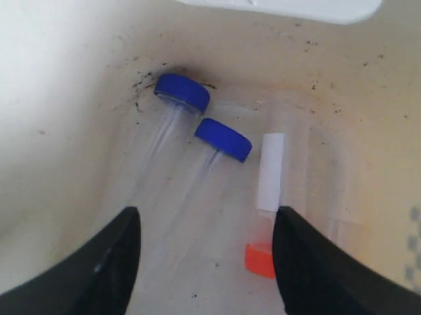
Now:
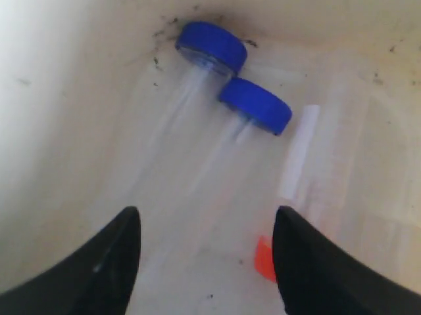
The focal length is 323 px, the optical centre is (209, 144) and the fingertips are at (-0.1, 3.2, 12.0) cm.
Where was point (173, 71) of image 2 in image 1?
[151, 112]
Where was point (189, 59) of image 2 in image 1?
[164, 102]
